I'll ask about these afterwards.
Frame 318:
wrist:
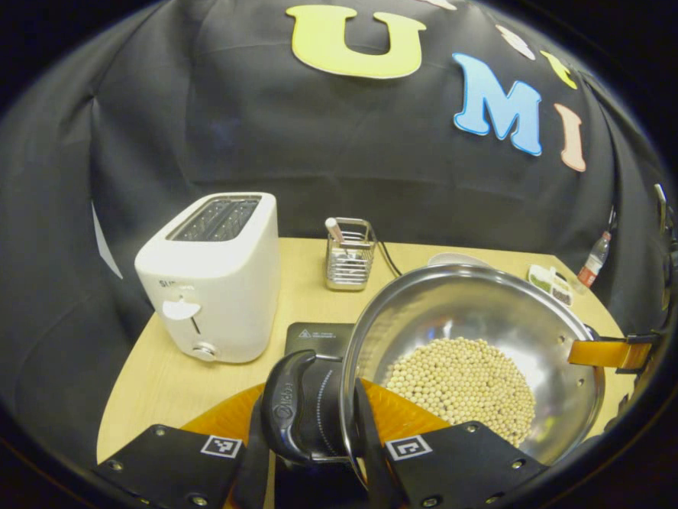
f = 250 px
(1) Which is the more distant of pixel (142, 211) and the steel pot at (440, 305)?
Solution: Pixel (142, 211)
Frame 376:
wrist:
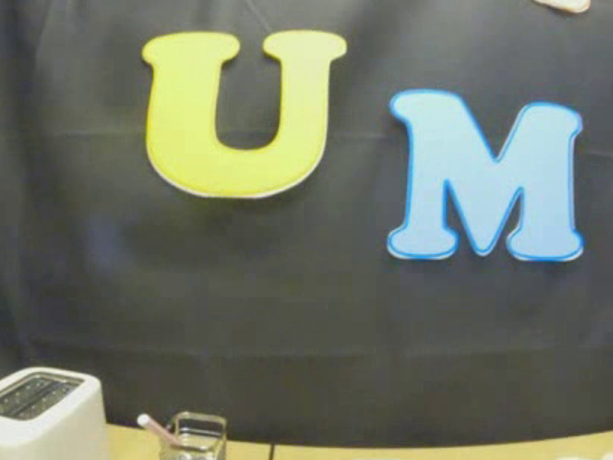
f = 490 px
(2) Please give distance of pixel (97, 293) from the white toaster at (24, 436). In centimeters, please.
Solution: 40.8cm
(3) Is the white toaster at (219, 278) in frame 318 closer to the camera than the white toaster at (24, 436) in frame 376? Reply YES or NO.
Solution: YES
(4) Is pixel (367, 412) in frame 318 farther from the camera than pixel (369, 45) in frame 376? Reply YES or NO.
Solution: NO
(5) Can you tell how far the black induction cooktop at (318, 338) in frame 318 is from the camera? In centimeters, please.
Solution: 26.9cm
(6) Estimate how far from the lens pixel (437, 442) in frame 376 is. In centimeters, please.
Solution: 79.3cm
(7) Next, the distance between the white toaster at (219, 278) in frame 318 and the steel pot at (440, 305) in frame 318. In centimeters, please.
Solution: 20.4cm
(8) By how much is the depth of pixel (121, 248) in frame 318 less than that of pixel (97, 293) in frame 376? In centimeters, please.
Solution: 27.3cm
